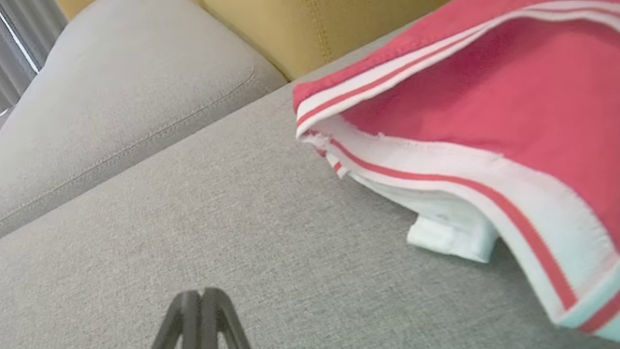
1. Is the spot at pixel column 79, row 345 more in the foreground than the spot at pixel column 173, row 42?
yes
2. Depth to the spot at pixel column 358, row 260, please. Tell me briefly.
I'd estimate 20.0 centimetres.
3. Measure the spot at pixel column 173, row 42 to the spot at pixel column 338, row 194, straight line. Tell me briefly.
It's about 65.6 centimetres.
